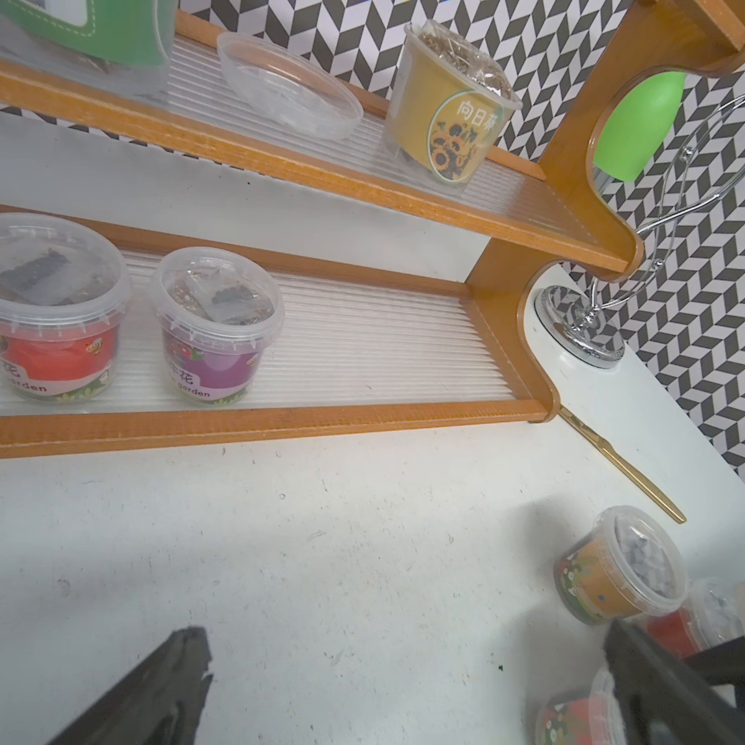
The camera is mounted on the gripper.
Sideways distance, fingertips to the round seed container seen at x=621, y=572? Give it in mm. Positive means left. -153
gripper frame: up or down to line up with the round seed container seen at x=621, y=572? down
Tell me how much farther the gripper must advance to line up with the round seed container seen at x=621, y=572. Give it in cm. 13.5
